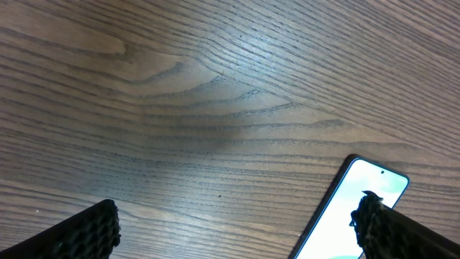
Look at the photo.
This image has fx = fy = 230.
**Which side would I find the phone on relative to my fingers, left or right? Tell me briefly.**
That's right.

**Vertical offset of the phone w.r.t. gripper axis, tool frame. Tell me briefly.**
Just 13.9 cm down.

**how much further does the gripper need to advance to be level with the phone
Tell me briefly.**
Around 9.5 cm to go.

